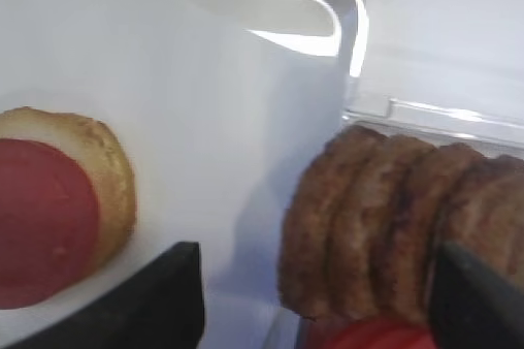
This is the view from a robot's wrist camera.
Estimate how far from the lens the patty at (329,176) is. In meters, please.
0.197 m
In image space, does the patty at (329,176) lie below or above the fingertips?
Above
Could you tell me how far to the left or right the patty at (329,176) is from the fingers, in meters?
Right by 0.005 m
